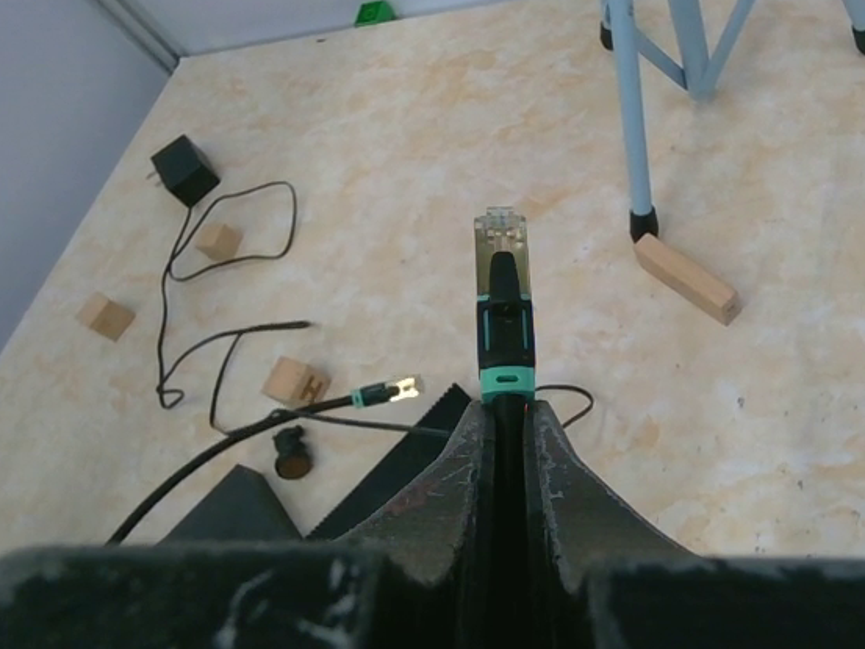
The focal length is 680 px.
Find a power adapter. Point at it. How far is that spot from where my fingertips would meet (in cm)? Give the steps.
Where the fingertips would meet: at (515, 412), depth ≈ 14.9 cm
Power adapter: at (185, 169), depth ≈ 67.2 cm
Forward = object depth - fingertip depth = 67.2 - 14.9 = 52.3 cm
Right of the fingertips ≈ -34.4 cm
Down from the fingertips ≈ -17.0 cm
Total distance = √(forward² + right² + down²) = √(52.3² + (-34.4)² + (-17.0)²) = 64.9 cm
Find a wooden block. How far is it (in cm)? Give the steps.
Location: (684, 276)
Opposite edges: (637, 242), (737, 312)
Size in the image = √((737 - 637)² + (312 - 242)²) = 122 px
Real size ≈ 7.8 cm
Depth = focal length · real size / size in the image = 680 · 7.8 / 122 = 43.5 cm
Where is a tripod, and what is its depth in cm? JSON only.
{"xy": [629, 96], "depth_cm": 39.2}
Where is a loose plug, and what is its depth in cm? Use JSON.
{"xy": [394, 390], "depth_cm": 43.0}
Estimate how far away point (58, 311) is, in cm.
68.3
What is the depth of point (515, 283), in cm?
14.2
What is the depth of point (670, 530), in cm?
37.2
